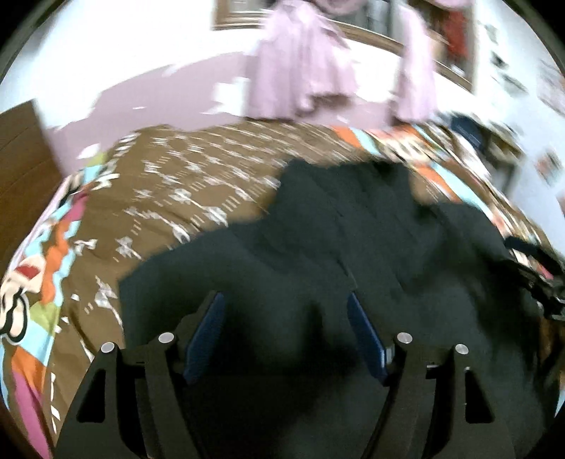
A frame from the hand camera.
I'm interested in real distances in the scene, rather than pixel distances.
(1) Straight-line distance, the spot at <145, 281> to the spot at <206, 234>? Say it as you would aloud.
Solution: Seven centimetres
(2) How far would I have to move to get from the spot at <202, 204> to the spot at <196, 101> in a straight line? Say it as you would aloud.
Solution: Sixty-nine centimetres
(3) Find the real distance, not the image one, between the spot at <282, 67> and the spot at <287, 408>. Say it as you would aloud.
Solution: Ninety-two centimetres
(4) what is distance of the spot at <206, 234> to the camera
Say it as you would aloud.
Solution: Twenty centimetres
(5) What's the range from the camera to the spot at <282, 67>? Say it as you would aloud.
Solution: Sixty-four centimetres
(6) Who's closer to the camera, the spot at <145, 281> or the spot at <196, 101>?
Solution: The spot at <145, 281>
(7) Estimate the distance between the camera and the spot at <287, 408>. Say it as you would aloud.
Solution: Ten centimetres
